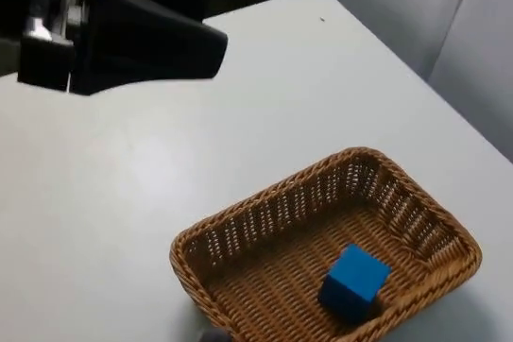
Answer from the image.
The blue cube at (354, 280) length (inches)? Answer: It's 2.9 in long.
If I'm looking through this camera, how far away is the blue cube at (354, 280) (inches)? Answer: Roughly 23.0 in.
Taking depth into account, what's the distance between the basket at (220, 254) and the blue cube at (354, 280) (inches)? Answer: About 5.8 in.
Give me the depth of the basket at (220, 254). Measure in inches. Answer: Around 25.3 in.
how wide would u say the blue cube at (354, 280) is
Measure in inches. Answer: Looks like 2.0 in.
